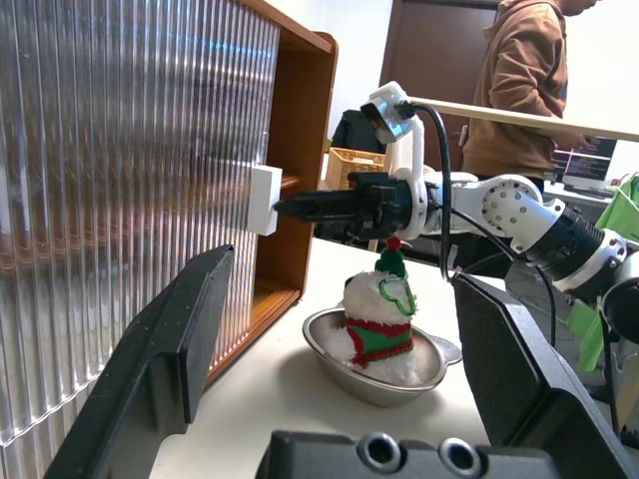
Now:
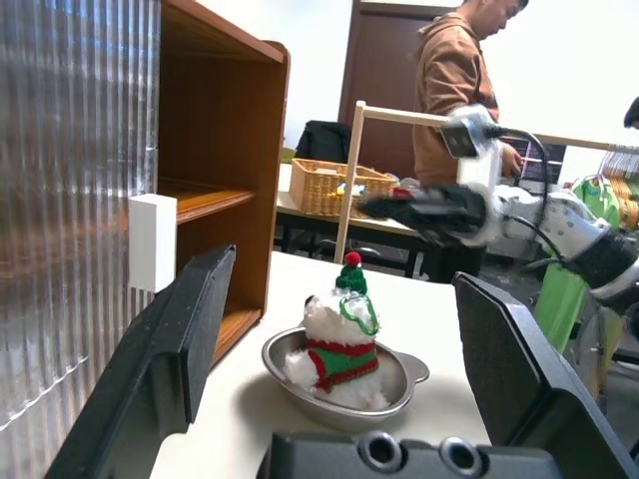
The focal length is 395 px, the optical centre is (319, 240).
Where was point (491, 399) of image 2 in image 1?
on the gripper
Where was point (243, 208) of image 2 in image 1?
[287, 192]
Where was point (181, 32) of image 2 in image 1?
hidden
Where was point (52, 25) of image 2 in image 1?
[146, 24]
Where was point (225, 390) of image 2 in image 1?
[267, 361]
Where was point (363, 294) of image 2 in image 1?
[402, 277]
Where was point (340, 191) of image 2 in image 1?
hidden
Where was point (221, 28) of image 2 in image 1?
[278, 22]
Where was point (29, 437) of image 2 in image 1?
hidden
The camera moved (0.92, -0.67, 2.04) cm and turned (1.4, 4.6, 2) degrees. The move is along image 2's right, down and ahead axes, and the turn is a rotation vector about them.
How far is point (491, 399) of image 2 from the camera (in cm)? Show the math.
Same point in image 1: it moves with the camera, so can't triangulate
Estimated depth ≈ 8.7 cm
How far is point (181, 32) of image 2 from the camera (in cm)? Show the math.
Same point in image 1: hidden, so can't triangulate
Estimated depth ≈ 29.1 cm
